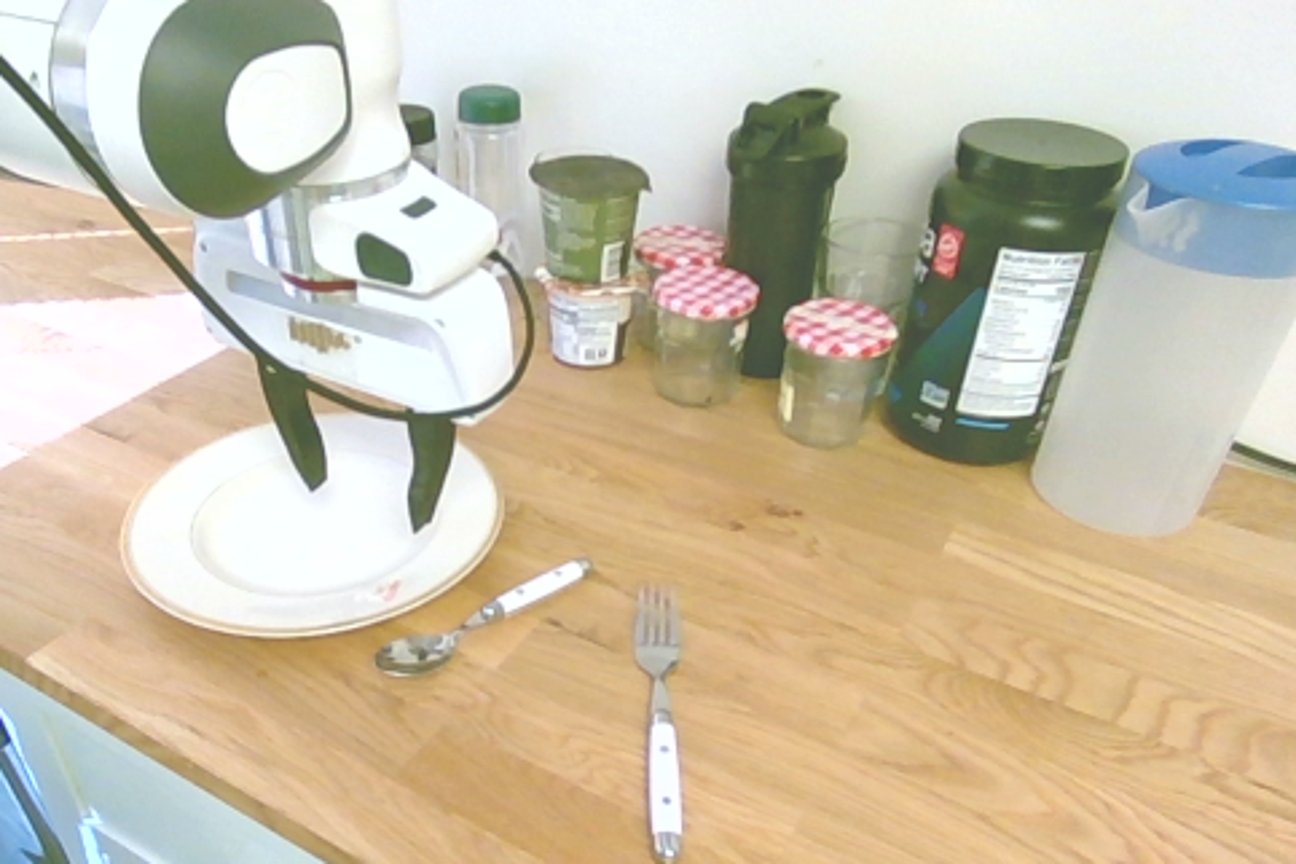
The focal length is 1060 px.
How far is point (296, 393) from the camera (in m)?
0.635
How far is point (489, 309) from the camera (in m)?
0.534
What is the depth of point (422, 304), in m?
0.517
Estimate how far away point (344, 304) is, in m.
0.561
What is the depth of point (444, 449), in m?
0.615
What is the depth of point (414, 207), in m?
0.515
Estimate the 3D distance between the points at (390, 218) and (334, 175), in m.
0.032
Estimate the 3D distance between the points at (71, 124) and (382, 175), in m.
0.145
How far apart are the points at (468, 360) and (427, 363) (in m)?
0.030
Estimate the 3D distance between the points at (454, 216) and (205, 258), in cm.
16.3
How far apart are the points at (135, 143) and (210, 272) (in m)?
0.201
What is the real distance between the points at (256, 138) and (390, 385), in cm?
17.8
